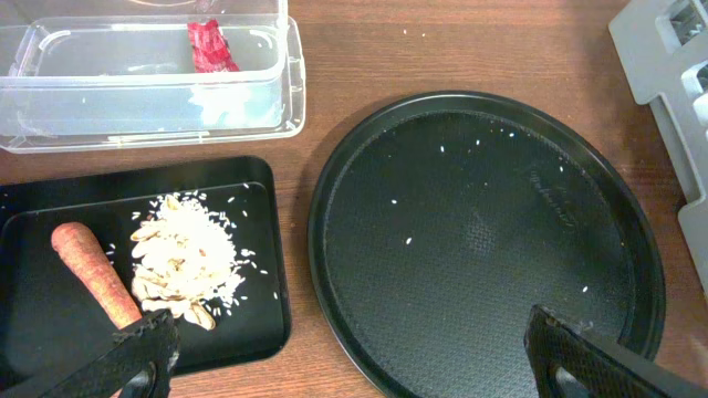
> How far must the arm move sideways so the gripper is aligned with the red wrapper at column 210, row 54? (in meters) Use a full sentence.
The lateral offset of the red wrapper at column 210, row 54 from the gripper fingertips is 0.170 m left.
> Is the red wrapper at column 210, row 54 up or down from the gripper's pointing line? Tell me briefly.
Move up.
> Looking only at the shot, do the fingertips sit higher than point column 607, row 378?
Yes.
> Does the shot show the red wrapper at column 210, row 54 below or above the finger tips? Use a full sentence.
In the shot, the red wrapper at column 210, row 54 is above the finger tips.
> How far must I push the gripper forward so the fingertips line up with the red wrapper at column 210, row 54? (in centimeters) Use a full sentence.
The along-axis distance from the fingertips to the red wrapper at column 210, row 54 works out to 38.1 cm.
